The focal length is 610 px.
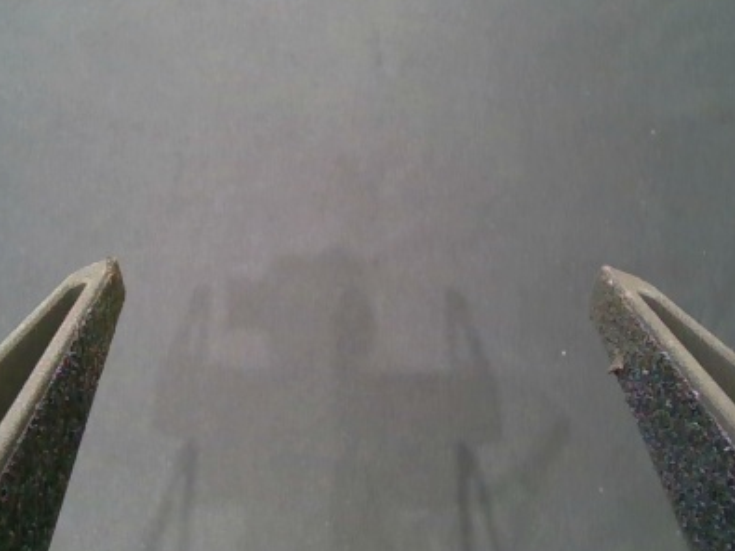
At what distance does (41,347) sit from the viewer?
91mm

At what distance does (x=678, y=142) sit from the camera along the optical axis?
1.025 feet

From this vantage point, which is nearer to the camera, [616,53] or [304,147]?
[304,147]

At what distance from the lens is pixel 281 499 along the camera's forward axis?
22.1 cm

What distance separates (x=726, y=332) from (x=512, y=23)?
19.0 cm

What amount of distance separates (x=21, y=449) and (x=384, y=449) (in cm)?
17.4

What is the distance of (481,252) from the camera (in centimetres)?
27.5

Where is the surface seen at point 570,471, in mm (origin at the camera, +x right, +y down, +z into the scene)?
(77, 76, 237)

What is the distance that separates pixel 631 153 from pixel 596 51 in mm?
66

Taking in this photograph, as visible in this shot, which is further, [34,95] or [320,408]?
[34,95]

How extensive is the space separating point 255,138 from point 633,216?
0.18 metres

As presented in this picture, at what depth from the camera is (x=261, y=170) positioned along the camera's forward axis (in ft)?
0.93

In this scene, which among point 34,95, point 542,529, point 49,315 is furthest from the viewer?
point 34,95

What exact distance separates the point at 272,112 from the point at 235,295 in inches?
3.92

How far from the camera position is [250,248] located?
265 millimetres

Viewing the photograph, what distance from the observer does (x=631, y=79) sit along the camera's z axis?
32.8 cm

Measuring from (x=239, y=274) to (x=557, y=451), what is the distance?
148 mm

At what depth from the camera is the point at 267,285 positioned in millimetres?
258

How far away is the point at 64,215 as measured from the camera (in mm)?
263

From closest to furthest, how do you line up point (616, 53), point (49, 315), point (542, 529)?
1. point (49, 315)
2. point (542, 529)
3. point (616, 53)

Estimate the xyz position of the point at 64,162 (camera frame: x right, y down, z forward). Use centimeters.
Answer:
(-14.4, -5.4, 27.5)

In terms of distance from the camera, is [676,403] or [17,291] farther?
[17,291]

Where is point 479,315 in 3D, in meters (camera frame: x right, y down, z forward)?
(0.046, 0.017, 0.262)
